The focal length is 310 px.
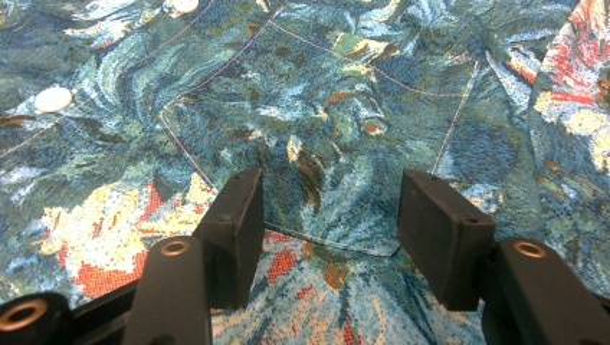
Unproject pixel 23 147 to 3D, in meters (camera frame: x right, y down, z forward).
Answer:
(-0.116, -0.010, 0.128)

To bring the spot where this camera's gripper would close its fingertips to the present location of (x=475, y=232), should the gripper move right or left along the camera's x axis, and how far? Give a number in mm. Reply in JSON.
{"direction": "right", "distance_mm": 28}

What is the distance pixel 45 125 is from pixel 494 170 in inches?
7.39

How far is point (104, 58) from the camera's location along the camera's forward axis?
0.501 feet

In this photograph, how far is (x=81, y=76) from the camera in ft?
0.48

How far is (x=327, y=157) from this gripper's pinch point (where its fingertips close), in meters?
0.02

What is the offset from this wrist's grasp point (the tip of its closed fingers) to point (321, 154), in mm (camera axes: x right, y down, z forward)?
(-2, -14, 14)

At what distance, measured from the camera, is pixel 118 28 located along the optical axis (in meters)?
0.16

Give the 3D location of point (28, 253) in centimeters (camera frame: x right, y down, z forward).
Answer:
(-9.6, 2.8, 10.7)

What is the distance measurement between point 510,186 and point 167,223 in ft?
0.42

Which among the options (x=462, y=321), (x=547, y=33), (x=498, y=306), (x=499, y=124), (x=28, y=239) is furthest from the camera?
(x=547, y=33)

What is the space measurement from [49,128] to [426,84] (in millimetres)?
167

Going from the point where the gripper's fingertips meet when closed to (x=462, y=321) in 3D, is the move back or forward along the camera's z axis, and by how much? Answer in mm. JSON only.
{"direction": "back", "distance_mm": 29}

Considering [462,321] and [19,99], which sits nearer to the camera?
[462,321]

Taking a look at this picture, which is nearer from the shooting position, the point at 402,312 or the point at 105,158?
the point at 402,312

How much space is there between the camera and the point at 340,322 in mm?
97

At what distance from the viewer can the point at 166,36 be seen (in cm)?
16.0

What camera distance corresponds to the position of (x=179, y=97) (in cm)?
14.1

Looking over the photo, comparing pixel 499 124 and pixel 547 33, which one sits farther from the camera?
pixel 547 33

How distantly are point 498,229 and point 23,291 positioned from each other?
16.3 cm

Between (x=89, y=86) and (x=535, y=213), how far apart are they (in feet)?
0.64

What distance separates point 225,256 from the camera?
0.07m

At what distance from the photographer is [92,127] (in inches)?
5.23

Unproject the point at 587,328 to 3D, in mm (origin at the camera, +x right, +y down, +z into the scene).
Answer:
(42, 23, 46)

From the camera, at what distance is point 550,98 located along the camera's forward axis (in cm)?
14.1

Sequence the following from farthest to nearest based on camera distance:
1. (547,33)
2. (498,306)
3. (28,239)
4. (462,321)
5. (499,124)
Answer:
(547,33)
(499,124)
(28,239)
(462,321)
(498,306)

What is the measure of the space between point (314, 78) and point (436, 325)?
11.0cm
